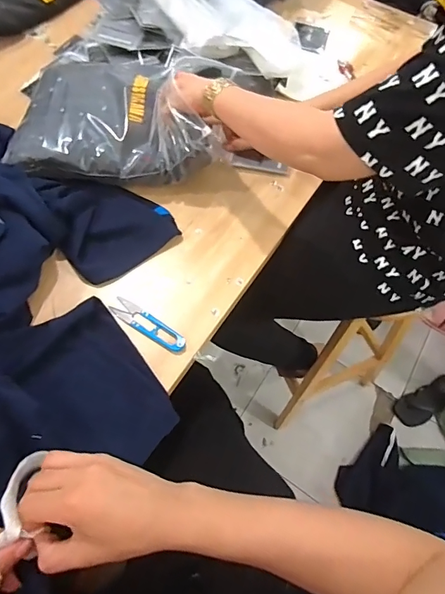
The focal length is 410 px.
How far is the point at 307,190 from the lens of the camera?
0.680 m

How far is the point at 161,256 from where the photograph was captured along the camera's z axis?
0.616 metres

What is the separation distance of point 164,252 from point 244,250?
12.3 centimetres

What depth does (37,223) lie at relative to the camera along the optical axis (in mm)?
558

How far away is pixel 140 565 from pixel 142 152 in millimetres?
542

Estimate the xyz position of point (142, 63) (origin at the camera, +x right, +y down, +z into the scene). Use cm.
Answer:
(-15.2, -44.2, 73.6)

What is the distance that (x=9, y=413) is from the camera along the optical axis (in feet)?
1.542

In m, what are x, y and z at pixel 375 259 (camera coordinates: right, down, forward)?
(0.224, -0.057, 0.592)

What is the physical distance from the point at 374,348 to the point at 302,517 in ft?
2.740

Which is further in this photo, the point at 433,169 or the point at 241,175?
the point at 241,175

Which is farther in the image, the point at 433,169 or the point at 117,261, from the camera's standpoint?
the point at 117,261

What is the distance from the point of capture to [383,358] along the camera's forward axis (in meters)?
1.095

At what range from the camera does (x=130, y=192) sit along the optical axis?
0.658 meters

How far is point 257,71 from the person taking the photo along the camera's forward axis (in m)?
0.745

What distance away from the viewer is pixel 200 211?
25.64 inches

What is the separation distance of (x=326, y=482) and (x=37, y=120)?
3.791ft

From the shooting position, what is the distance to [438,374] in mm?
1340

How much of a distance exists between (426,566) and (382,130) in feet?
1.170

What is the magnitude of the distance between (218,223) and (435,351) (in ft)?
3.551

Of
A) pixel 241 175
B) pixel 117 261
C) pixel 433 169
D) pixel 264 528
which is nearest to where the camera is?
pixel 264 528

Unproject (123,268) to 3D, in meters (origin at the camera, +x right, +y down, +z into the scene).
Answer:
(-0.146, -0.043, 0.601)

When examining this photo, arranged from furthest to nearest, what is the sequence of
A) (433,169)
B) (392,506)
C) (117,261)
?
(392,506) > (117,261) > (433,169)

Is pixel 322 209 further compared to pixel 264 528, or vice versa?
pixel 322 209
